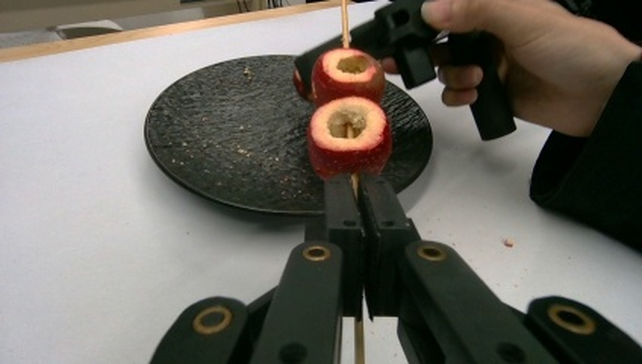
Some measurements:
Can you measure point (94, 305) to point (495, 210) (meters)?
0.239 m
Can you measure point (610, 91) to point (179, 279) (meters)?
0.253 m
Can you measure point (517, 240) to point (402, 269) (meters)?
0.169 m
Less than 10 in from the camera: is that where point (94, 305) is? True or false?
true
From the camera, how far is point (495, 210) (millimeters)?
223 mm
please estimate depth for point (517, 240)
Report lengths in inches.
8.0 in
